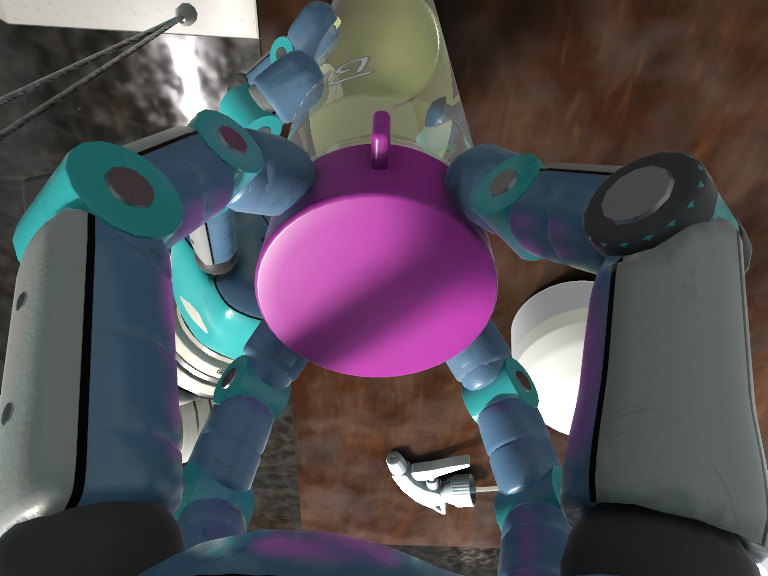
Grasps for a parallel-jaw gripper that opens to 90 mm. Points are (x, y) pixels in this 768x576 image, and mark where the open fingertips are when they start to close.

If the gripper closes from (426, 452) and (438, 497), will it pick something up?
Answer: Yes

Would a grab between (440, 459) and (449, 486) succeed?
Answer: No

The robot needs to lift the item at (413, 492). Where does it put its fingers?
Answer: [[390, 475], [476, 471]]

